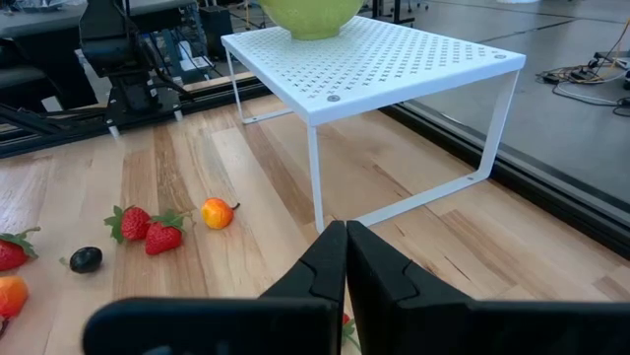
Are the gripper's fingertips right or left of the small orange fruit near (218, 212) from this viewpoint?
right
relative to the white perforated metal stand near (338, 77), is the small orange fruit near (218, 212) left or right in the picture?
left
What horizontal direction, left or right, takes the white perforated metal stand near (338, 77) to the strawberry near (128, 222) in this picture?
left
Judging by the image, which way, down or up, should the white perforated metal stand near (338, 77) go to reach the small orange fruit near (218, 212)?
down
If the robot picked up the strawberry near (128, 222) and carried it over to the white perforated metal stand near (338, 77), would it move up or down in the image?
up
